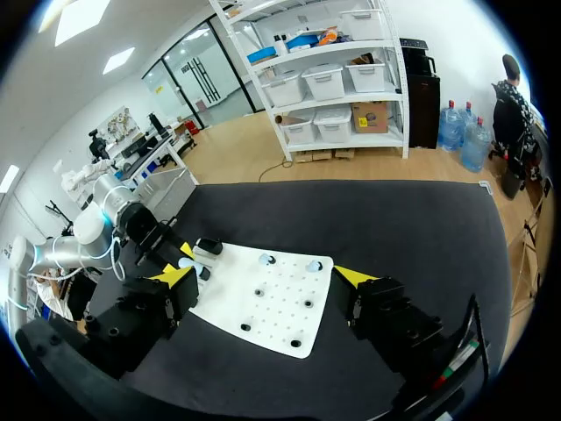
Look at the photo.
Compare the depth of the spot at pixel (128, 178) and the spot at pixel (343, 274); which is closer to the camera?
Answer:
The spot at pixel (343, 274)
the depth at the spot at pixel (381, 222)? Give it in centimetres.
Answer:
27.5 cm
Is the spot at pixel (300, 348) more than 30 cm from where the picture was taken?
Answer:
No
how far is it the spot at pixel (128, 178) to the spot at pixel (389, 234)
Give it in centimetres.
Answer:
195.2 cm
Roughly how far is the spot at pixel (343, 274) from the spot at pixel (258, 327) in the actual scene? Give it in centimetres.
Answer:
21.1 cm
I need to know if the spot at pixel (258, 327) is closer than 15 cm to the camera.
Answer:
No
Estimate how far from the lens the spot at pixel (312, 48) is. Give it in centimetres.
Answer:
91.4 cm
